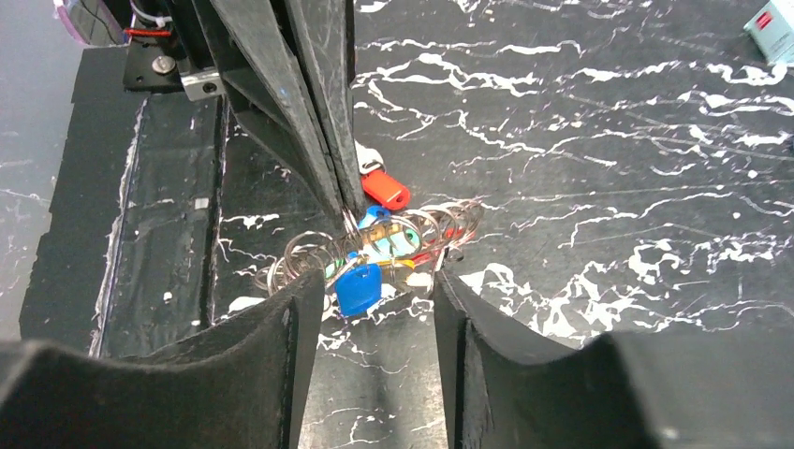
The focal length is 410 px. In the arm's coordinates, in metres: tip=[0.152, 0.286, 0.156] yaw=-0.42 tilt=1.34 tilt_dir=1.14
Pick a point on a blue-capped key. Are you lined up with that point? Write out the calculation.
Blue-capped key: pixel (360, 284)
Where the gripper would land, going straight down: (376, 347)
Gap right in the picture: about -0.007 m
Gap up in the picture: about 0.005 m
Picture right, in the arm's axes = (cos(yaw), sin(yaw)) = (cos(-0.42), sin(-0.42)) = (0.913, -0.408)
Picture up, in the arm's axes = (-sin(yaw), cos(yaw)) = (0.408, 0.913)
Move = gap right * picture right + gap up * picture up = -0.007 * (0.913, -0.408) + 0.005 * (0.408, 0.913) = (-0.004, 0.007) m
Goal = tip + move = (0.152, 0.286) + (-0.004, 0.007) = (0.148, 0.293) m
Distance to move = sqrt((-0.004)^2 + 0.007^2) = 0.008 m
Lined up (within 0.02 m)? 0.008 < 0.02, so yes
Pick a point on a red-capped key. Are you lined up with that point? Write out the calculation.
Red-capped key: pixel (384, 189)
Where the gripper would land, going straight down: (376, 347)
Gap right in the picture: about 0.005 m
Gap up in the picture: about 0.116 m
Picture right, in the arm's axes = (cos(yaw), sin(yaw)) = (cos(-0.42), sin(-0.42)) = (0.913, -0.408)
Picture up, in the arm's axes = (-sin(yaw), cos(yaw)) = (0.408, 0.913)
Move = gap right * picture right + gap up * picture up = 0.005 * (0.913, -0.408) + 0.116 * (0.408, 0.913) = (0.052, 0.104) m
Goal = tip + move = (0.152, 0.286) + (0.052, 0.104) = (0.204, 0.390) m
Distance to move = sqrt(0.052^2 + 0.104^2) = 0.116 m
Lined up (within 0.02 m)? 0.116 >= 0.02, so no
